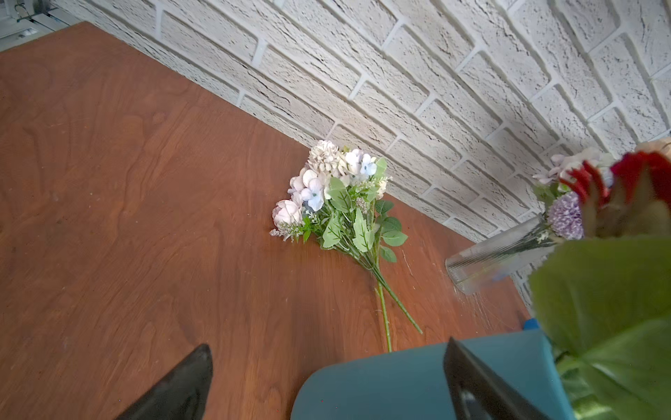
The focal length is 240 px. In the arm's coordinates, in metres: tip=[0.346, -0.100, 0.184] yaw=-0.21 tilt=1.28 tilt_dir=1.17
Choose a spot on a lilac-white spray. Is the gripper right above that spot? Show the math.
Lilac-white spray: at (338, 196)
Going straight down, the gripper lands at: (223, 405)
Gap right in the image ≈ 0.073 m
Gap up in the image ≈ 0.218 m
Image right, in the arm's axes = (cos(yaw), sin(yaw)) = (cos(-0.21), sin(-0.21)) = (0.978, -0.208)
Image up, in the arm's axes = (-sin(yaw), cos(yaw)) = (0.208, 0.978)
Move = gap right × image right + gap up × image up = 0.073 × (0.978, -0.208) + 0.218 × (0.208, 0.978) = (0.117, 0.198) m
Target = tip + move = (0.346, -0.100) + (0.117, 0.198) = (0.463, 0.098) m
Distance to move = √(0.117² + 0.198²) = 0.230 m
Lined up (within 0.02 m)? 0.230 ≥ 0.02, so no
